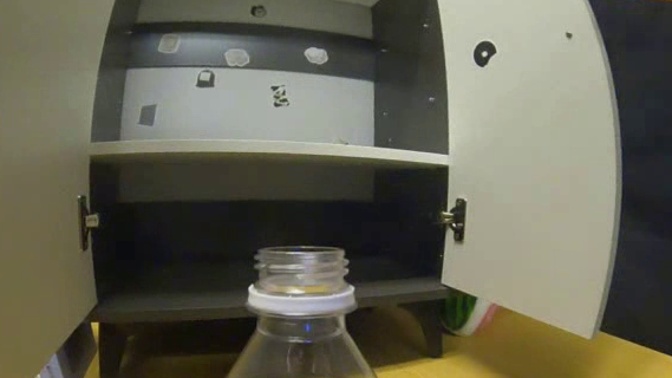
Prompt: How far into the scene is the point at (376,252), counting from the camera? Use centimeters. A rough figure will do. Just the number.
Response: 70

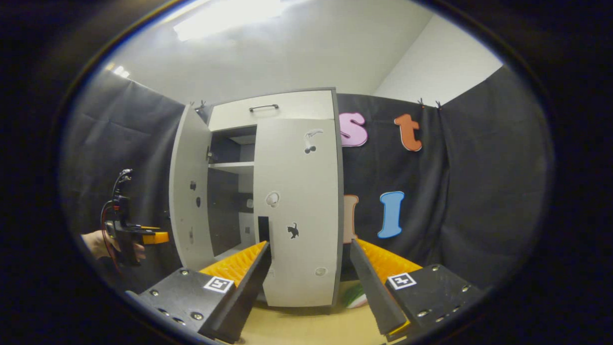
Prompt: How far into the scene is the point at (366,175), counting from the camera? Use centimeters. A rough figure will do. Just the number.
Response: 83

